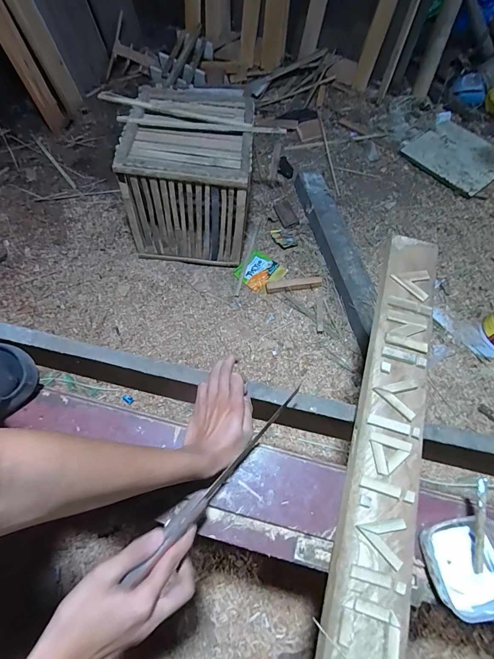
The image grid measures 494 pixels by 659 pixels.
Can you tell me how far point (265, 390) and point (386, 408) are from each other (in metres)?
0.18

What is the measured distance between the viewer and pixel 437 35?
168.2 centimetres

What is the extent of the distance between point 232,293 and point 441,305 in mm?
793

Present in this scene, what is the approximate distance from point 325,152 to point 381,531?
1749mm

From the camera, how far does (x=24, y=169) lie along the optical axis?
156.1 cm

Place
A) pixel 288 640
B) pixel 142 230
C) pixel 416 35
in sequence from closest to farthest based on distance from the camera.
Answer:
pixel 288 640 < pixel 142 230 < pixel 416 35

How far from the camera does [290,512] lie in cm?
43.8

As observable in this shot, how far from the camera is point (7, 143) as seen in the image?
171.0 cm

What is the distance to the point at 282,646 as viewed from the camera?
69.6 cm

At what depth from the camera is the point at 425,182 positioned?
1642 mm

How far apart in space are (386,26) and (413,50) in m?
0.21

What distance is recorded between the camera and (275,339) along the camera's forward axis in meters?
1.20

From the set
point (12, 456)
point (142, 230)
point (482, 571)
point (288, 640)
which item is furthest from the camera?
point (142, 230)

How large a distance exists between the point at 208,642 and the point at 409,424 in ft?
2.10

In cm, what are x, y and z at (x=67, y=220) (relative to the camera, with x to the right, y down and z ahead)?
(-75.8, -46.1, 142.9)

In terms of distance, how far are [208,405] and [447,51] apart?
2581mm

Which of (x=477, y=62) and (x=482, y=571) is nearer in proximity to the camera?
(x=482, y=571)

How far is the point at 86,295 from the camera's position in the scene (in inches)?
49.32

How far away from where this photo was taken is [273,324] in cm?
123.3

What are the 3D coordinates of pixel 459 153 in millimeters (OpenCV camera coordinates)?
(1066, -883, 1698)

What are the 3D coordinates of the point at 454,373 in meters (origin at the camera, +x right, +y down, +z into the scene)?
(0.723, 0.152, 1.177)

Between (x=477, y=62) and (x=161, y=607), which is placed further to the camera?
(x=477, y=62)
